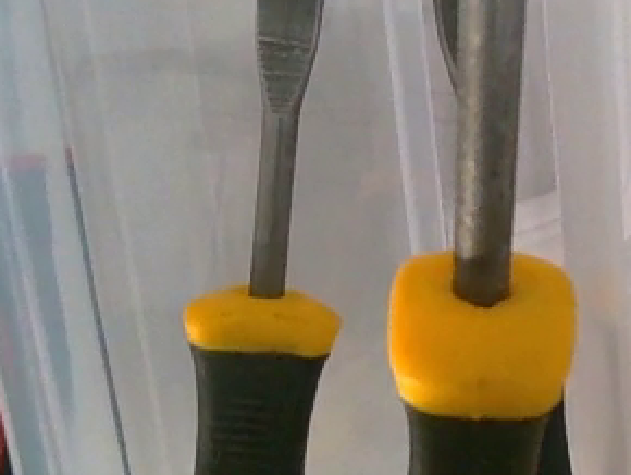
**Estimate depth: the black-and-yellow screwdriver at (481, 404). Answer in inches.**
2.7 in

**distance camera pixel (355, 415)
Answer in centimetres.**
21.9 cm

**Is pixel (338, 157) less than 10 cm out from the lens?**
no

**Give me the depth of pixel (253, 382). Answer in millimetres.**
106 mm

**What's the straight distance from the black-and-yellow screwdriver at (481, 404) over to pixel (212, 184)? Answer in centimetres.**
15.2 cm

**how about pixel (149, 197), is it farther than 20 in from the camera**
no

